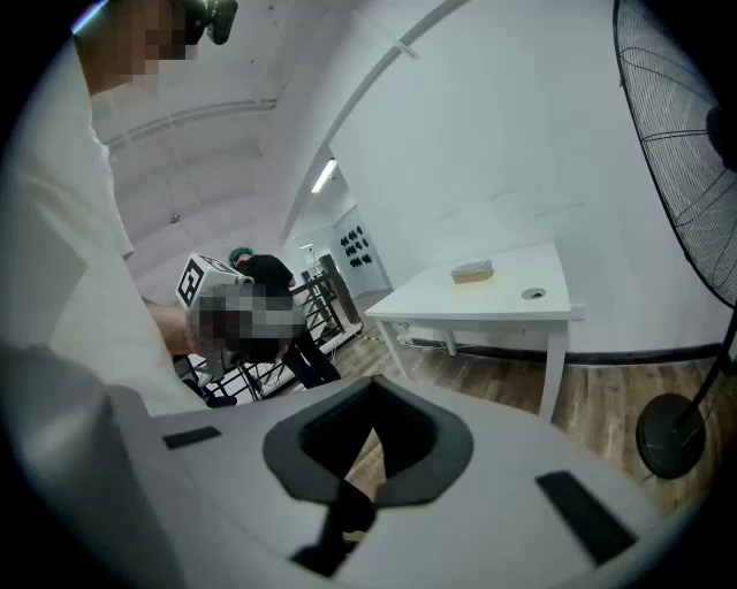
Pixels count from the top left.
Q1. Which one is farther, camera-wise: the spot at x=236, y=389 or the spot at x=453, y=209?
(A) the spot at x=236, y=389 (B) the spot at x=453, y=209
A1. (A)

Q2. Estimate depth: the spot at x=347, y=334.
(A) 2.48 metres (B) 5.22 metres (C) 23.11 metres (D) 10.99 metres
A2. (A)

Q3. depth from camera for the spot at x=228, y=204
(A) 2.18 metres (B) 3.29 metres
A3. (B)

